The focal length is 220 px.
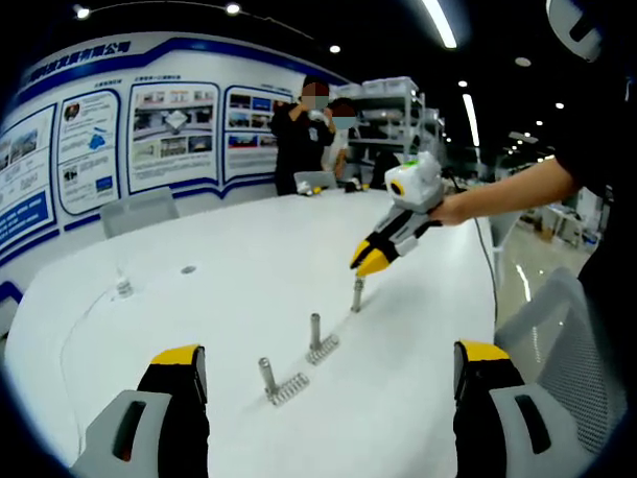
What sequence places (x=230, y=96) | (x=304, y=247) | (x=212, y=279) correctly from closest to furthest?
(x=212, y=279) < (x=304, y=247) < (x=230, y=96)

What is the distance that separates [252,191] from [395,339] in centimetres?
249.6

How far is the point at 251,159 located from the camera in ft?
7.73

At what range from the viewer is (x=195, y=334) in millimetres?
278

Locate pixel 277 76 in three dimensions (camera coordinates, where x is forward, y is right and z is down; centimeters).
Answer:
(219.5, -53.2, -203.1)

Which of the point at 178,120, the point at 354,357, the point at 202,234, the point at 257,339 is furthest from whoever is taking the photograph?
the point at 178,120

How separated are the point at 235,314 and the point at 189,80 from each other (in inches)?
90.97

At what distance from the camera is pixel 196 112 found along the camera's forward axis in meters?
1.67

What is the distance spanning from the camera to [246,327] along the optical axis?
30.7 cm

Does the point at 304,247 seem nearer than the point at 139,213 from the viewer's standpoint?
Yes

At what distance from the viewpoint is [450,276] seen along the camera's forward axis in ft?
1.48

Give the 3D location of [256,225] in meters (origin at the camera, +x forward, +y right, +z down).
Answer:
(0.784, -0.226, -0.048)

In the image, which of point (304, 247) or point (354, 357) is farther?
point (304, 247)

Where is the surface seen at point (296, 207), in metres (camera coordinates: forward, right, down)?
(1.064, -0.109, -0.154)

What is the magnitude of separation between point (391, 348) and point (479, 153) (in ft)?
18.61

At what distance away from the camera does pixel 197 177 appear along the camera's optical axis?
6.348 ft

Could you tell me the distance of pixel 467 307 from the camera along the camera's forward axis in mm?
337

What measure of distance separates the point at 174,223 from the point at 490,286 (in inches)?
44.00

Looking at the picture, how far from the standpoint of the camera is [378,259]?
30.0cm

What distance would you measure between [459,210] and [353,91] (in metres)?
2.73

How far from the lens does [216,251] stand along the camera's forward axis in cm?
56.8

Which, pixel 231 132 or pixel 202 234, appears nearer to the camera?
pixel 202 234

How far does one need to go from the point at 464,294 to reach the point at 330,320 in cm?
28.5
